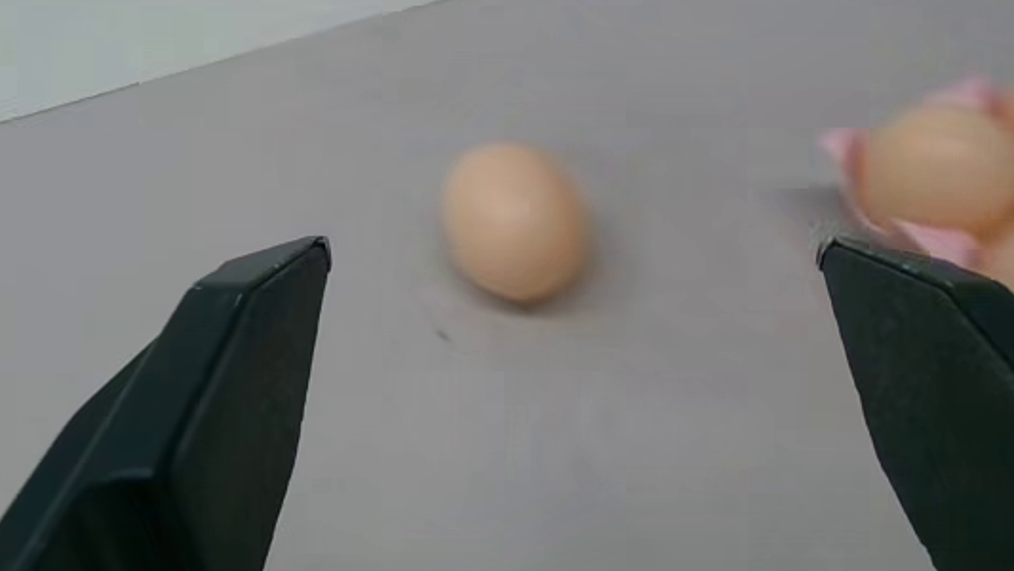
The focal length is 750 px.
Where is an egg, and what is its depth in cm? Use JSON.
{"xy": [514, 217], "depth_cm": 19.7}
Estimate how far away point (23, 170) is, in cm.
24.5
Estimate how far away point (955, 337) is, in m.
0.075
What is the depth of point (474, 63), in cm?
27.3
